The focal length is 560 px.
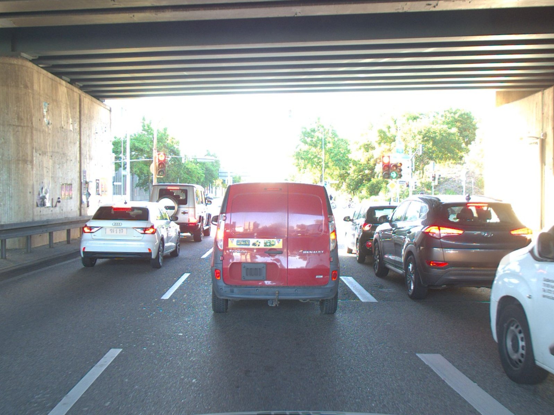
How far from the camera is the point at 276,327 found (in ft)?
23.1

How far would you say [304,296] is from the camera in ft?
23.7

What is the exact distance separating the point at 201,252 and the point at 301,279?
919 centimetres

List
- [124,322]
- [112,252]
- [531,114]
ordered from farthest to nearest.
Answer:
[531,114]
[112,252]
[124,322]

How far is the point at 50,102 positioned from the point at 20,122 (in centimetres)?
177

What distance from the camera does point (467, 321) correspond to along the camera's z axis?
745cm

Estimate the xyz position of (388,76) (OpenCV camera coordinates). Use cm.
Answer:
(369, -411, 1849)

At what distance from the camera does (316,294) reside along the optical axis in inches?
286

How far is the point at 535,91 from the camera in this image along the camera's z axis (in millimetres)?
21015

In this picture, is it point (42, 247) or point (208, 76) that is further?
point (208, 76)

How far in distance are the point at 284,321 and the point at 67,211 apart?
12.1 meters

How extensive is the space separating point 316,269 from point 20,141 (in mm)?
10345

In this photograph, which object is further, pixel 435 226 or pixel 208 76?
pixel 208 76

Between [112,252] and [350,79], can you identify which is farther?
[350,79]

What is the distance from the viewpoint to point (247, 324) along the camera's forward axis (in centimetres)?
714

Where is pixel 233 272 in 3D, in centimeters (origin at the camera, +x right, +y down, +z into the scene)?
(-56, 80, 725)

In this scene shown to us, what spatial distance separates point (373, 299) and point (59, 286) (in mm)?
5462

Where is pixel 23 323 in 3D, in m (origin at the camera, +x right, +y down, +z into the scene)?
(-3.13, 1.37, 6.86)

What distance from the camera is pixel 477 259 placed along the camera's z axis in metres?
8.25

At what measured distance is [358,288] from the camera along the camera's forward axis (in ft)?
33.2

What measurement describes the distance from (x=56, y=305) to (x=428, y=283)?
556 centimetres

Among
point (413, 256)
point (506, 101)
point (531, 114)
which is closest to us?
point (413, 256)

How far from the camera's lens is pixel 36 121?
14960mm
